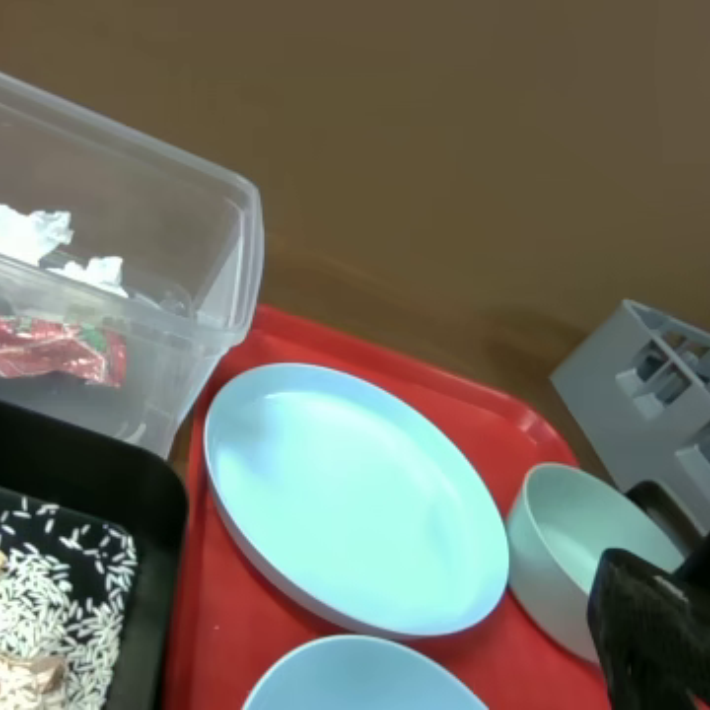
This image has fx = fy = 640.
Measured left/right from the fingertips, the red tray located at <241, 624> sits 1.8 centimetres left.
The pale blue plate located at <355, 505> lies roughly 27.6 centimetres from the fingertips.
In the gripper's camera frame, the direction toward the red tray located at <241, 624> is down.
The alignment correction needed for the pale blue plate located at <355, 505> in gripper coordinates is 4.1 centimetres right and 16.4 centimetres down.
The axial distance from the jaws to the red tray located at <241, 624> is 12.6 centimetres.
